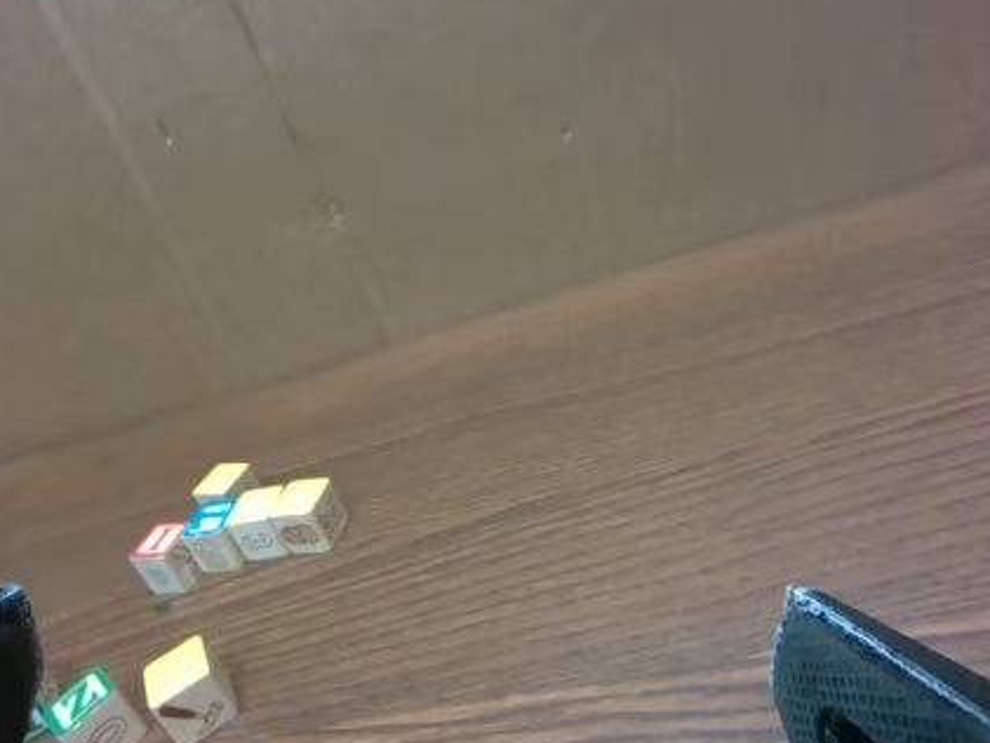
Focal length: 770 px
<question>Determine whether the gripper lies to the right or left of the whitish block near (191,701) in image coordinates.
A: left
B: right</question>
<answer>B</answer>
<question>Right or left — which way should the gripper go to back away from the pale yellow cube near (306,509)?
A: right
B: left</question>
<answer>A</answer>
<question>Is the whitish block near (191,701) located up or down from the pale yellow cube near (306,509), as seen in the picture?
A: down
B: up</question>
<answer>A</answer>
